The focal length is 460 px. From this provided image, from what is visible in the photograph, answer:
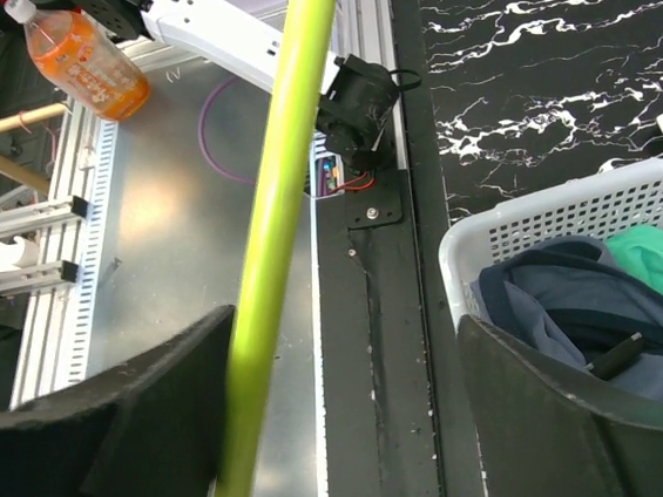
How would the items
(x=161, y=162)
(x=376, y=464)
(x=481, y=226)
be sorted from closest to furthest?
(x=481, y=226)
(x=376, y=464)
(x=161, y=162)

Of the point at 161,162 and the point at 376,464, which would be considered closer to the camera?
the point at 376,464

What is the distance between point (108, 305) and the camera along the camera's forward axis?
0.66m

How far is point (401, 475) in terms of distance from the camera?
459 mm

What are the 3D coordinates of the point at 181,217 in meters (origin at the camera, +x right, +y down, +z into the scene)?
(-0.214, -0.044, 0.666)

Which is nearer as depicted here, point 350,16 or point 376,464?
point 376,464

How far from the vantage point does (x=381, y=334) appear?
20.20 inches

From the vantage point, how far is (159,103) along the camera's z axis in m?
0.76

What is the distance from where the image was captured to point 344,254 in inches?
21.97

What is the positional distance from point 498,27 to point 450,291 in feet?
1.31

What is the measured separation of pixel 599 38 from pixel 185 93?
59.2 cm

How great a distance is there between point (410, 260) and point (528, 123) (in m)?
0.22

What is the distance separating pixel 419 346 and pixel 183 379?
42.3cm

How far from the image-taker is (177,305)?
619 millimetres

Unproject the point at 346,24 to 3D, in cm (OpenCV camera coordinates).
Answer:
(2.3, -33.0, 67.8)

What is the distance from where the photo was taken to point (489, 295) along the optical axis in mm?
320

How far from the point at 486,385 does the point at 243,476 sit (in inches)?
2.61

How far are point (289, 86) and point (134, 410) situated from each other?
3.10 inches

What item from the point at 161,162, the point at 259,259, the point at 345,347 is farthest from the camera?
the point at 161,162

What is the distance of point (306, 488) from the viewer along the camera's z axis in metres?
0.49

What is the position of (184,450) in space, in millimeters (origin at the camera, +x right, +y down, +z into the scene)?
(-32, 45, 102)

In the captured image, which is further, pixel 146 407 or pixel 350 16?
pixel 350 16

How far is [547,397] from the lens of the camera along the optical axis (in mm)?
79
